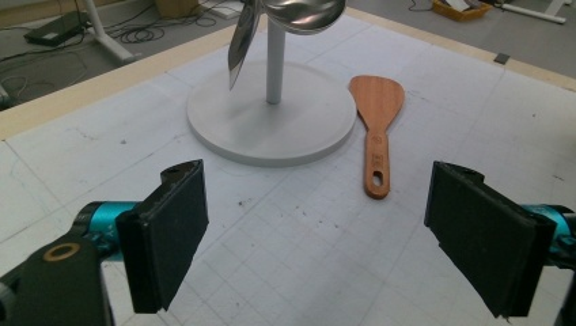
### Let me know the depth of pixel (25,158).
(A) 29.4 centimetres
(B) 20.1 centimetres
A

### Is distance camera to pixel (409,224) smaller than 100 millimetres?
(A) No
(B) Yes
A

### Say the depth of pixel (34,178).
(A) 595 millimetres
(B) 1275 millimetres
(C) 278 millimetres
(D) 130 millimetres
C

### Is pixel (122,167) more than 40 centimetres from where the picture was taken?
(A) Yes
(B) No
B

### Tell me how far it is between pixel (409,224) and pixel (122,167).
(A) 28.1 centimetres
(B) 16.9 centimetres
A

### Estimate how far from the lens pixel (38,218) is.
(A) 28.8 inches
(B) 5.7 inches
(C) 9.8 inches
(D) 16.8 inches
C

